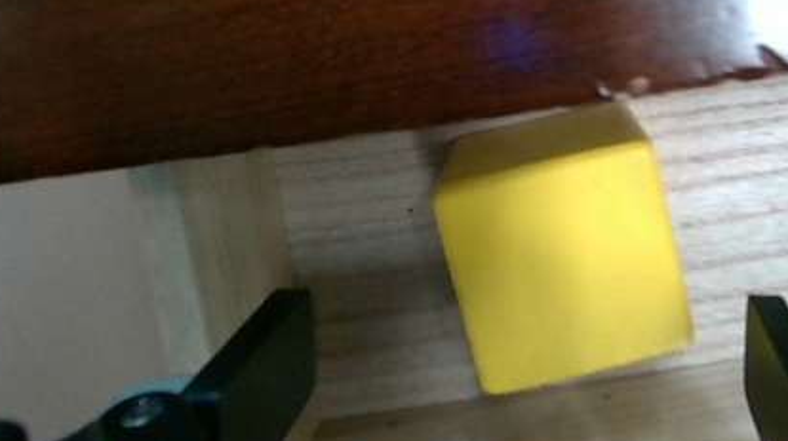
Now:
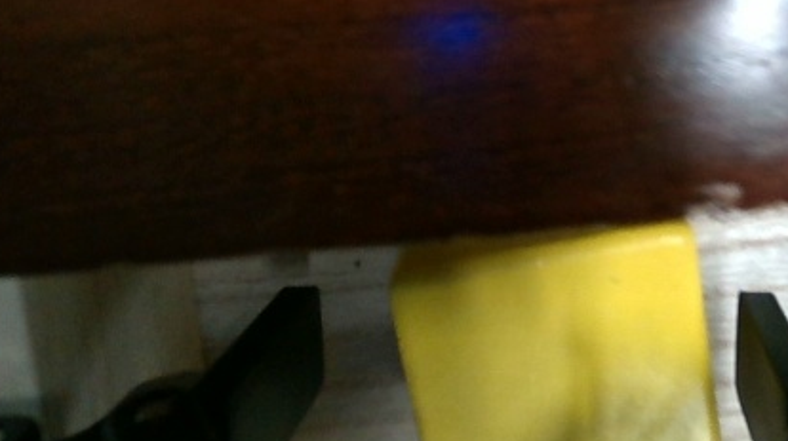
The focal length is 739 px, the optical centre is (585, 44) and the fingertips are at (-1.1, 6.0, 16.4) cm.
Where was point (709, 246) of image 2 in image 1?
[690, 182]
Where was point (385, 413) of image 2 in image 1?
[440, 333]
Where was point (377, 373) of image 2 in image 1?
[430, 299]
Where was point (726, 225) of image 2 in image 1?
[702, 165]
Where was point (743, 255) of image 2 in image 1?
[719, 189]
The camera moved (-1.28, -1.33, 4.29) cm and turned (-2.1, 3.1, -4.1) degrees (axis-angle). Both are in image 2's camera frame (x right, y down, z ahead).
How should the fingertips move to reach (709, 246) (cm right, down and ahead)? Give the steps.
Match in image 1: (690, 182)
Lens distortion: small
With the camera's turn undone = (690, 182) rotated by (2.1, -3.1, 4.1) degrees = (640, 159)
Parallax in y = 159 - 246 = -87 px
Pixels from centre = 159 - 44 = 115 px
Depth = (focal length * move down - pixels from centre * move ahead) / parallax = (739 * (-1.33) - 115 * 4.29) / (-87) = (-982.87 - 493.35) / (-87) = -1476.22 / (-87) = 17.0 cm
Right of the camera = (x - centre x) * depth / focal length = (709 - 585) * 17.0 / 739 = 2.9 cm
Down from the camera = (y - centre y) * depth / focal length = (246 - 44) * 17.0 / 739 = 4.6 cm
Offset = (right, down, depth) - fingertips = (2.9, 4.6, 17.0) - (-1.1, 6.0, 16.4) = (4.0, -1.4, 0.6) cm
Between the fingers? maybe
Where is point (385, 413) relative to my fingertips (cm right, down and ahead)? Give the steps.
Match in image 1: (440, 333)
Lens distortion: small
With the camera's turn undone = (440, 333) rotated by (2.1, -3.1, 4.1) degrees = (381, 293)
Parallax in y = 293 - 413 = -120 px
Pixels from centre = 293 - 44 = 249 px
Depth = (focal length * move down - pixels from centre * move ahead) / parallax = (739 * (-1.33) - 249 * 4.29) / (-120) = (-982.87 - 1068.21) / (-120) = -2051.08 / (-120) = 17.1 cm
Right of the camera = (x - centre x) * depth / focal length = (385 - 585) * 17.1 / 739 = -4.6 cm
Down from the camera = (y - centre y) * depth / focal length = (413 - 44) * 17.1 / 739 = 8.5 cm
Offset = (right, down, depth) - fingertips = (-4.6, 8.5, 17.1) - (-1.1, 6.0, 16.4) = (-3.5, 2.5, 0.7) cm
Between the fingers? no
